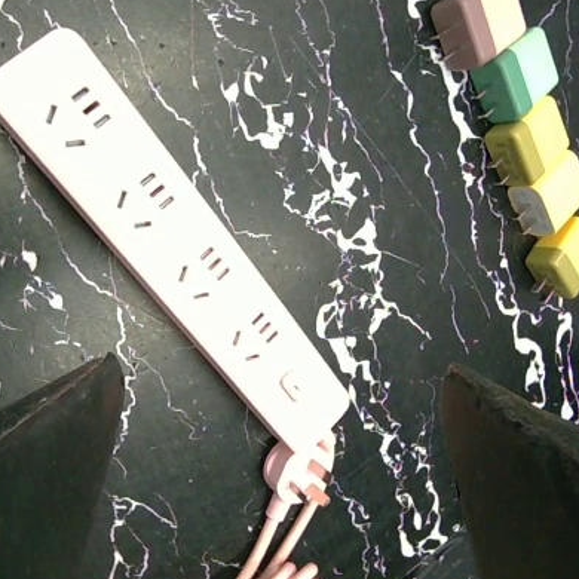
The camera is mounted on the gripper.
1. To line up the gripper with the teal socket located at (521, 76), which way, right or left, should the gripper be moved in the camera's view?
a: right
b: left
a
2. After flipping this image so top swaps with bottom, is the teal socket on the right or left?
a: left
b: right
b
3. Rotate this image 180 degrees: would the teal socket then appear higher than the yellow plug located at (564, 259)?
a: no
b: yes
a
4. After exchanging the two side halves of this picture, would the left half contain the yellow plug?
a: yes
b: no
a
